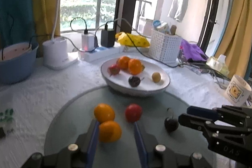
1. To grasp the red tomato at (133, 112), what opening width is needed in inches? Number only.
1.2
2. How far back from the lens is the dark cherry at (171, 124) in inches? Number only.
7.7
